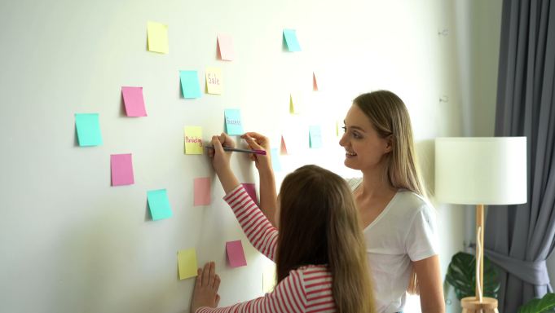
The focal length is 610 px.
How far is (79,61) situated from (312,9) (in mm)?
1053

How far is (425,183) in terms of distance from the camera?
121 inches

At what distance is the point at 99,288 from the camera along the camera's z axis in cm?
164

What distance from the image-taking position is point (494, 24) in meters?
3.48

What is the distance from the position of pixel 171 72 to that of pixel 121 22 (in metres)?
0.22

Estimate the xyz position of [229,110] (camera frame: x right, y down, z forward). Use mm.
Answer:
(-157, -150, 1985)

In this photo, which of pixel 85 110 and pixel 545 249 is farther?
pixel 545 249

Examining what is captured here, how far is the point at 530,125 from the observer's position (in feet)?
10.6

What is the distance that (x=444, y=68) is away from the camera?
10.6 ft

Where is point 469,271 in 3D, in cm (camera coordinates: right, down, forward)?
(99, 59, 317)

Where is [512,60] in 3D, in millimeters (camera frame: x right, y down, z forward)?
(1260, -514, 3272)

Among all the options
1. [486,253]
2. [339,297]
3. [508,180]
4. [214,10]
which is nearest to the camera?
[339,297]

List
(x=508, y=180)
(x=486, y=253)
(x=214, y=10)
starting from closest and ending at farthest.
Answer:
1. (x=214, y=10)
2. (x=508, y=180)
3. (x=486, y=253)

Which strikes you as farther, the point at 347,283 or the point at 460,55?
the point at 460,55

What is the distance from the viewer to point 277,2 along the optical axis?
7.11 ft

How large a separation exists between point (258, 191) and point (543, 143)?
6.03 feet

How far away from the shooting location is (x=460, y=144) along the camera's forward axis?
288cm

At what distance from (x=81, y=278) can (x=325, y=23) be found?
136cm

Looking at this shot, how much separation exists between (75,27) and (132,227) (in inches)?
22.3

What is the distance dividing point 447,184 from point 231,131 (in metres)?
1.38

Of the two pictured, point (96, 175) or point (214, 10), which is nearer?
point (96, 175)

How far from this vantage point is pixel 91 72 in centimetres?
159

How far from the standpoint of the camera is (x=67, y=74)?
1.54m
